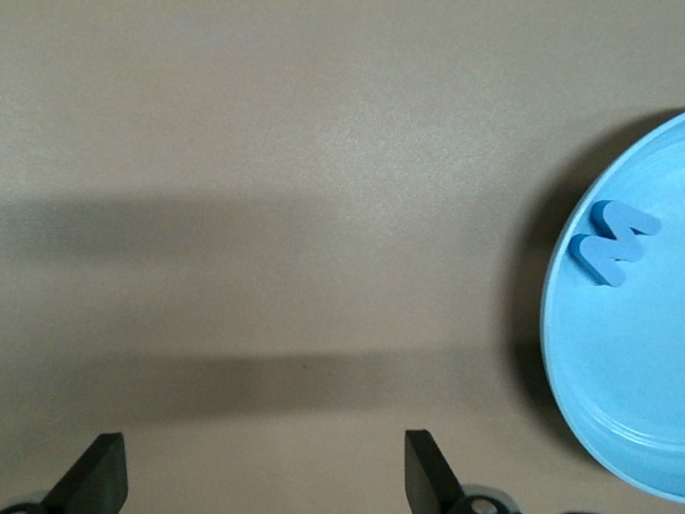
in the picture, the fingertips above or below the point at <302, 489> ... Above
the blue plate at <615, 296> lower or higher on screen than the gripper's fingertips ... Higher
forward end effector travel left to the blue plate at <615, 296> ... 8 cm
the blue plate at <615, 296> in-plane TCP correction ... Right 17 cm, up 3 cm
